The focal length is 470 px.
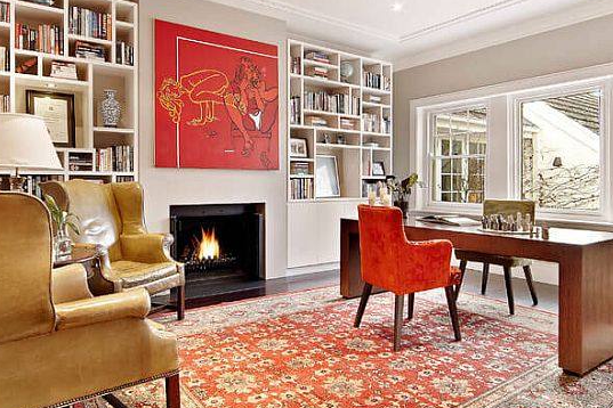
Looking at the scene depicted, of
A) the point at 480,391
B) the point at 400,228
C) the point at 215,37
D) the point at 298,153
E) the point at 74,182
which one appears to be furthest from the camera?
the point at 298,153

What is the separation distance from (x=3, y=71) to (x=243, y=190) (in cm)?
226

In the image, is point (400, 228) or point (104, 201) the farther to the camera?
point (104, 201)

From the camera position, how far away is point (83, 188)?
3.51m

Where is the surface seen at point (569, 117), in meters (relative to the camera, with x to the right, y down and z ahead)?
(2.75, -0.90, 4.80)

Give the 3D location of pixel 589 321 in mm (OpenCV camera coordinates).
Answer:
(1539, 641, 2507)

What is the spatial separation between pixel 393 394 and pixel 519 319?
67.3 inches

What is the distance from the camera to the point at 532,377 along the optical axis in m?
2.47

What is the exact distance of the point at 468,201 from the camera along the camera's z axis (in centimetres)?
578

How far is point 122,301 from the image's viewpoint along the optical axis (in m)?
1.70

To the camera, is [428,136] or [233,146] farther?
[428,136]

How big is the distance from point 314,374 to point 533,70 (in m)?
4.11

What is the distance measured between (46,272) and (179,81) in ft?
10.4

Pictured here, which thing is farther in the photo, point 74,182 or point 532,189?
point 532,189

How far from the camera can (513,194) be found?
17.1 ft

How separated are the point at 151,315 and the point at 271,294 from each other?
1126 millimetres

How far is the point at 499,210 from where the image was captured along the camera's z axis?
4.34 meters

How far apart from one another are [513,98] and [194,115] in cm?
349

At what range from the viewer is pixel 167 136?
4.30 m

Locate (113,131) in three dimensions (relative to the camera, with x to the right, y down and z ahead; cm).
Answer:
(-169, -64, 411)

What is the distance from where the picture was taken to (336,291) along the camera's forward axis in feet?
14.5

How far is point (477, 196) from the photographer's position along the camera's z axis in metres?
5.68

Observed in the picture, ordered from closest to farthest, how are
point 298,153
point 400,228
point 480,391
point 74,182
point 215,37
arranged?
point 480,391 → point 400,228 → point 74,182 → point 215,37 → point 298,153
